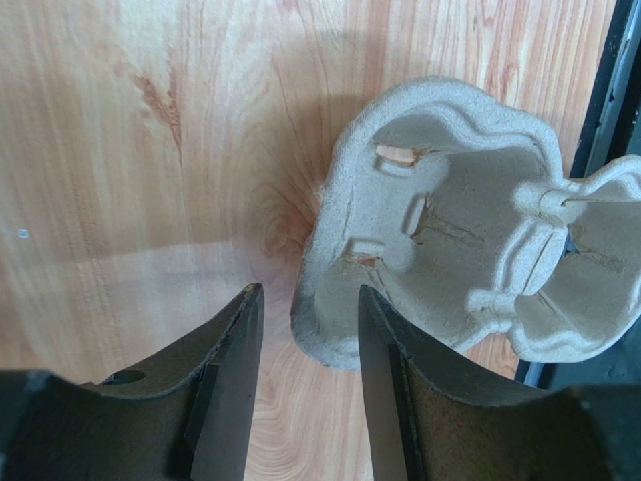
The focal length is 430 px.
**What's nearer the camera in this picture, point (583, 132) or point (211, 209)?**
point (211, 209)

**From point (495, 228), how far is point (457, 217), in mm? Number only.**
18

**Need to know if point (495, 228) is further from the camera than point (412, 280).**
No.

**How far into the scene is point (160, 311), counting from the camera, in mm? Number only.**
166

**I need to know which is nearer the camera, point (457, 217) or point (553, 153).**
point (553, 153)

